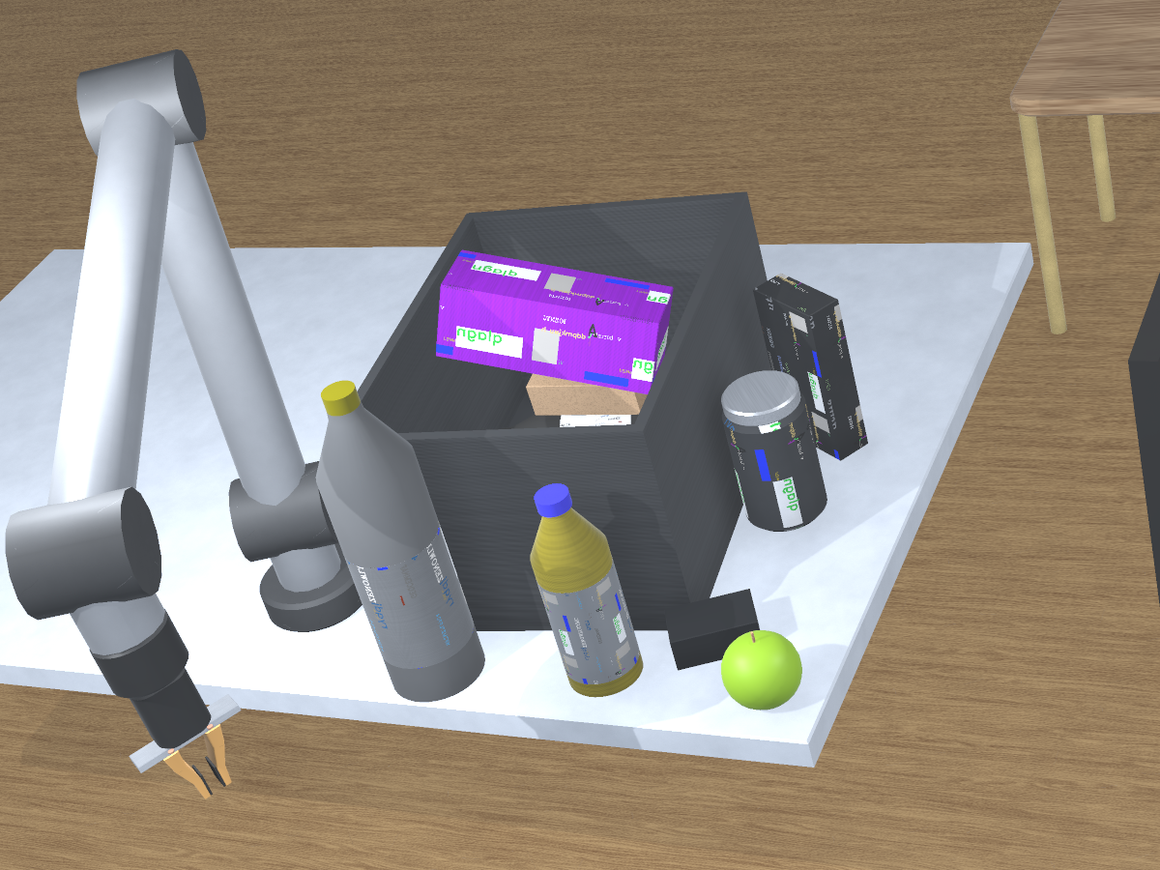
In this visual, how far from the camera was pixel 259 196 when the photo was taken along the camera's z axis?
5189 mm

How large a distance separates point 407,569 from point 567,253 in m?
0.479

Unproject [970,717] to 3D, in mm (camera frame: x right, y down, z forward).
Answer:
(553, 401, 3176)

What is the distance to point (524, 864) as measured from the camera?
3.150 metres

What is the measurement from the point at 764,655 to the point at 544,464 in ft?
0.834

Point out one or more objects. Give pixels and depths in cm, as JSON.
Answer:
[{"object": "bottle", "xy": [583, 598], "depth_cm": 189.8}]

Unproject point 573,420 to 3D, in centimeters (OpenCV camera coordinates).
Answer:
(-0.6, -1.3, 214.2)

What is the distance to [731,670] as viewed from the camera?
1.866m

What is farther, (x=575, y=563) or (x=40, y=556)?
(x=575, y=563)

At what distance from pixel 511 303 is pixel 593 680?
35.1 cm

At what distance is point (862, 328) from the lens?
7.707ft

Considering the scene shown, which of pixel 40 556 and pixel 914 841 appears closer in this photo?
pixel 40 556

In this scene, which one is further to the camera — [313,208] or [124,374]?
[313,208]

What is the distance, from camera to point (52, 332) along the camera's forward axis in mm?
2799

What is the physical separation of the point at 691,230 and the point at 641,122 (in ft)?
9.341

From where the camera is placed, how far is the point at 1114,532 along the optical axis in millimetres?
3437

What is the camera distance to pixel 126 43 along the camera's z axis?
622.7 centimetres

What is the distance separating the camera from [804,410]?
2041mm
